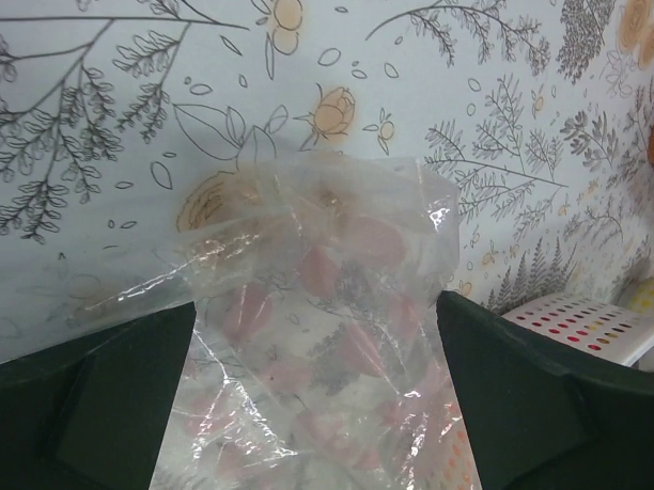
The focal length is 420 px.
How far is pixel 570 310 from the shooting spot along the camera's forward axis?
30.3cm

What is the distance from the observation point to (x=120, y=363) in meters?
0.10

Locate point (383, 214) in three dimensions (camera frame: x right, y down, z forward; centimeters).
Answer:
(2.6, -1.4, 19.3)

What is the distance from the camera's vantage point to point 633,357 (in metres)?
0.23

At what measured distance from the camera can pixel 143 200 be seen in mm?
128

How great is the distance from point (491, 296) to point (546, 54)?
15.7cm

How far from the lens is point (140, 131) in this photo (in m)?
0.12

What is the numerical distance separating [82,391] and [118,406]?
1.7 centimetres

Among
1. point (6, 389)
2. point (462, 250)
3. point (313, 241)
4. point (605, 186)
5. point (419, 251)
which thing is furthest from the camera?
point (605, 186)

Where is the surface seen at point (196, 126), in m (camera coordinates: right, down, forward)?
(-0.041, -0.037, 0.129)

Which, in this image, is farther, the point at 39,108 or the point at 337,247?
the point at 337,247

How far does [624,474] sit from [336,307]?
14.4 centimetres

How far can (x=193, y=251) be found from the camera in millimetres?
145

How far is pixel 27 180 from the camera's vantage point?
0.353 feet

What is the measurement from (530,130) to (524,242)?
8.6 centimetres

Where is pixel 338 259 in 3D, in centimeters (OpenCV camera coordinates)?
(0.5, 0.7, 18.8)

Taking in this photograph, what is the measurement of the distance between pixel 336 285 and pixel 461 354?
0.08m

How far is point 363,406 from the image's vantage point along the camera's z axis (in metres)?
0.25

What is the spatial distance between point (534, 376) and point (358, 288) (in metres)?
0.12

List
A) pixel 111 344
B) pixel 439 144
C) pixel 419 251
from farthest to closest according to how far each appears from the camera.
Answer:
pixel 419 251 > pixel 439 144 > pixel 111 344

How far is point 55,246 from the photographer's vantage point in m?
0.12

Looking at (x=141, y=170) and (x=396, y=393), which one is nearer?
(x=141, y=170)

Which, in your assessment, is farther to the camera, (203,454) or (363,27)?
(203,454)
